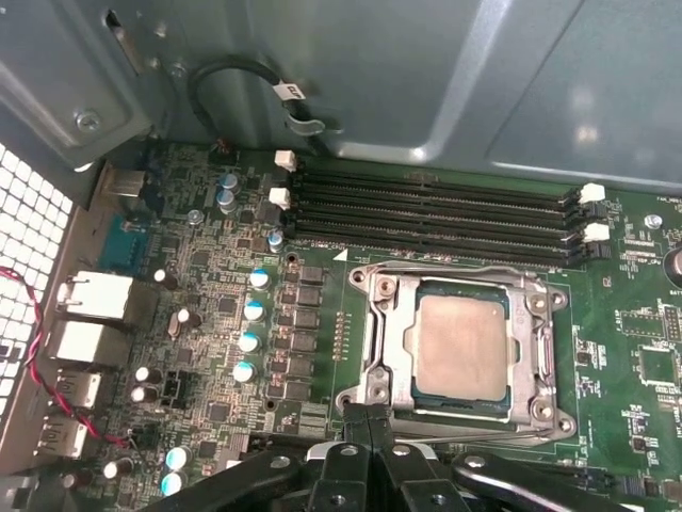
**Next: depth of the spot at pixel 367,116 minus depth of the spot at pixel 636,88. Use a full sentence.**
The difference in camera distance, the spot at pixel 367,116 minus the spot at pixel 636,88, is 38 millimeters.

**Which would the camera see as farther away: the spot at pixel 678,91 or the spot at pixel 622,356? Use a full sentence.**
When the spot at pixel 678,91 and the spot at pixel 622,356 are compared by camera distance, the farther is the spot at pixel 622,356.

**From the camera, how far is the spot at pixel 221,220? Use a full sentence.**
The camera is separated from the spot at pixel 221,220 by 205 millimeters.

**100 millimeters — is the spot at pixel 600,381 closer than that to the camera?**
no

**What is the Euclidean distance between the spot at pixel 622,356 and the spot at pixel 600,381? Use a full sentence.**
Taking depth into account, the spot at pixel 622,356 and the spot at pixel 600,381 are 17 millimeters apart.

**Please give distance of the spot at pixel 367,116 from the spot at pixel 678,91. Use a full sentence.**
The actual distance between the spot at pixel 367,116 and the spot at pixel 678,91 is close to 120 millimeters.

